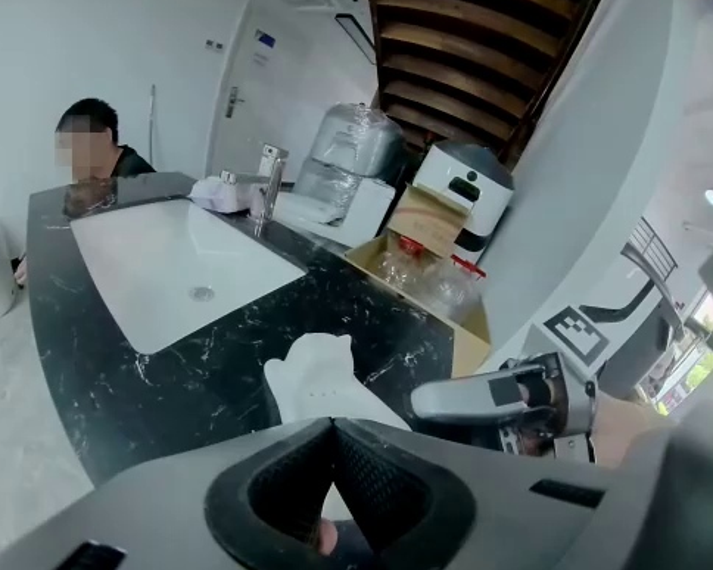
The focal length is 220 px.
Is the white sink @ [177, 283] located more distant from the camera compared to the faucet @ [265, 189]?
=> No
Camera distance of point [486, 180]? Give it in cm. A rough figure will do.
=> I'd estimate 107 cm.
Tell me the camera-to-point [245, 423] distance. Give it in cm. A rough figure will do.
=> Roughly 15 cm.
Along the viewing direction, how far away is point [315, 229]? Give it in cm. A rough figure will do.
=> That's 112 cm.
